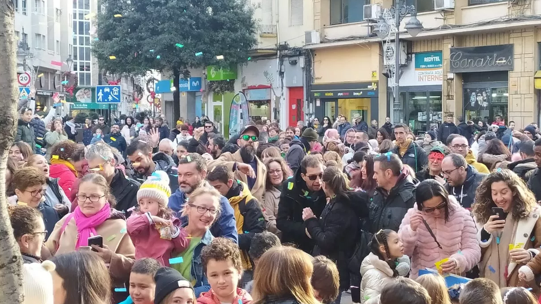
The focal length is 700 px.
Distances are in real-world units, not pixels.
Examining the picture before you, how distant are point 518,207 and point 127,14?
27.2 metres

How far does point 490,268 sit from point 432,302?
5.30ft

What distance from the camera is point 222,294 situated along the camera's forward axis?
4351mm

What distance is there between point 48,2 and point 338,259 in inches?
2184

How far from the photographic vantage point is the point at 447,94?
24723 millimetres

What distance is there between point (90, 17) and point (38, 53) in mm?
10874

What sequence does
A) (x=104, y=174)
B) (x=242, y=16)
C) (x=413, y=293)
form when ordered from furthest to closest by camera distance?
1. (x=242, y=16)
2. (x=104, y=174)
3. (x=413, y=293)

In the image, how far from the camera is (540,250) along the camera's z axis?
5.36m

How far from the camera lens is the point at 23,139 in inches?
490

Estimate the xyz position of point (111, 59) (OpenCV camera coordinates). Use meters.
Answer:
(-7.20, -4.18, 31.77)

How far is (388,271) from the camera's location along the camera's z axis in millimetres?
5316

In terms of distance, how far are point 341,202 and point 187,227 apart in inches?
67.3

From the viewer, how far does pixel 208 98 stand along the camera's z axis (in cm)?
3714

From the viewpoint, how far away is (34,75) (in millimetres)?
39702

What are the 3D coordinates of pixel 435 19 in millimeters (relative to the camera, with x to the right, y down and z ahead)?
(5886, -4724, 25105)

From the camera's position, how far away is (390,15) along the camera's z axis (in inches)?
867

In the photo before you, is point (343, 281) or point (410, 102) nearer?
point (343, 281)

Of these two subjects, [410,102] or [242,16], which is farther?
[242,16]

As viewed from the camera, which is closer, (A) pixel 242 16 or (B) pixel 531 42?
(B) pixel 531 42

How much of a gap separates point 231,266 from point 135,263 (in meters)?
0.59

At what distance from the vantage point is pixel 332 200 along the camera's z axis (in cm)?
650

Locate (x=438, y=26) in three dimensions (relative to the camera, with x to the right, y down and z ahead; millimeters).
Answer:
(5951, -4448, 24984)

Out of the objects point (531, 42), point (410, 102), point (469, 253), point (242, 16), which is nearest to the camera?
point (469, 253)
